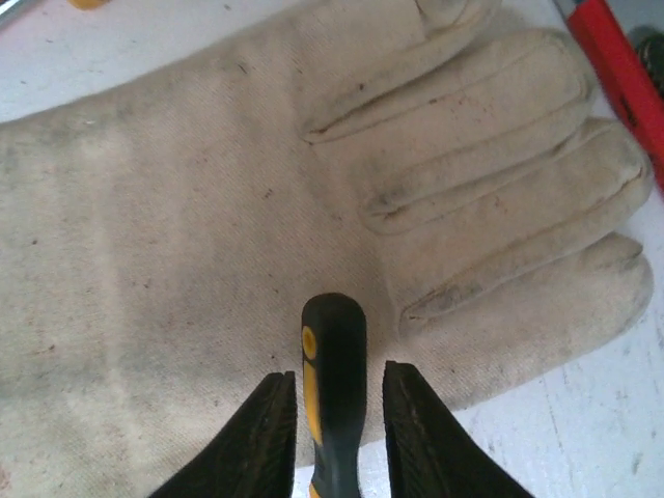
From the end effector fingertips to the beige glove it is 6.6 cm.
Projected onto the approach axis, the distance from the fingertips to the thin screwdriver at 333,319 comes to 1.4 cm.
